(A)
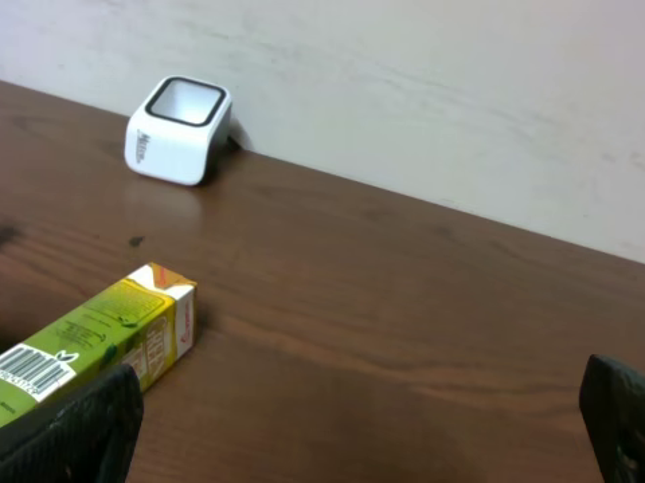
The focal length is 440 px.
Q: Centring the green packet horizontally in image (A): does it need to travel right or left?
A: right
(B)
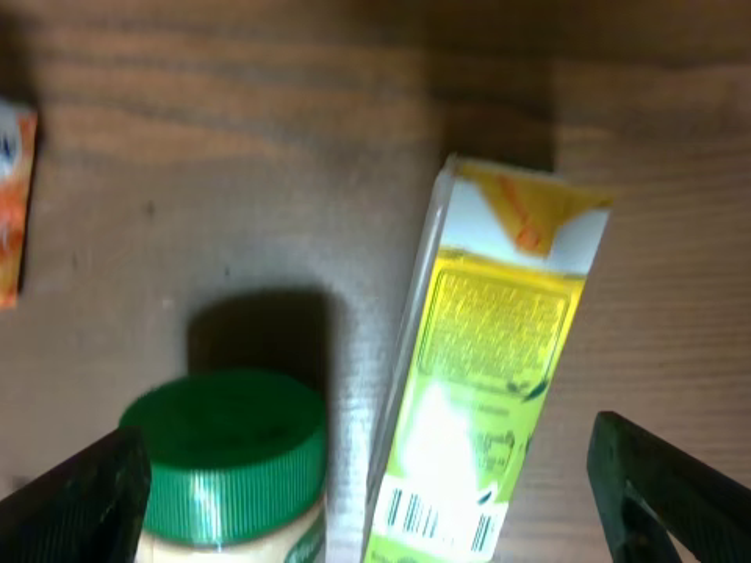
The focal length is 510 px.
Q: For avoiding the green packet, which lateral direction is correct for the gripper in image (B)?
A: left
